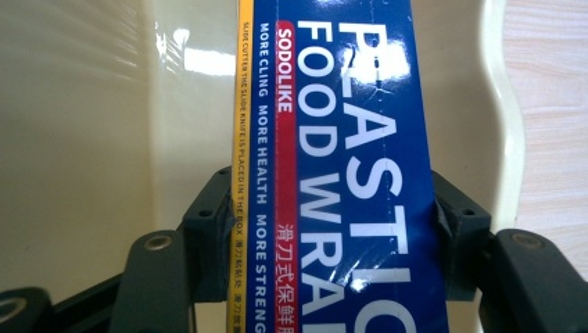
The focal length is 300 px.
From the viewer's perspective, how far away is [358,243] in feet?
0.256

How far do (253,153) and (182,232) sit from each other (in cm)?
2.7

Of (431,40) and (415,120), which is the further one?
(431,40)

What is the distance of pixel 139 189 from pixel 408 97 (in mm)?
173

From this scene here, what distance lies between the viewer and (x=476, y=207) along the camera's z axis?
0.250 feet

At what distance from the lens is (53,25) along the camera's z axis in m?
0.109

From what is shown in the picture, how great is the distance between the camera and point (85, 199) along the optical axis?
0.129m

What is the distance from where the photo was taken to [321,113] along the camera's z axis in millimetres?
85

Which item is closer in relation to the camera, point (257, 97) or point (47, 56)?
point (257, 97)

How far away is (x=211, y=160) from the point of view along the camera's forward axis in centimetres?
22.9

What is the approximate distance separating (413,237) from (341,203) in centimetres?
2.1

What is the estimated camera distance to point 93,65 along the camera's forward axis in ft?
0.451

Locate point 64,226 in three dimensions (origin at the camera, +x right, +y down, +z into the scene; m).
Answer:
(-0.088, 0.023, 0.114)

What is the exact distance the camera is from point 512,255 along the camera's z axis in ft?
0.202

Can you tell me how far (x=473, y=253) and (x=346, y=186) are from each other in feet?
0.116

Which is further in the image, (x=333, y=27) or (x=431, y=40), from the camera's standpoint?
(x=431, y=40)

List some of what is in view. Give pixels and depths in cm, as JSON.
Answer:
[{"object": "cream plastic bin", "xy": [89, 139], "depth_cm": 13.3}]

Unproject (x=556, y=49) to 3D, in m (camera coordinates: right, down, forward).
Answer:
(0.238, -0.106, 0.271)
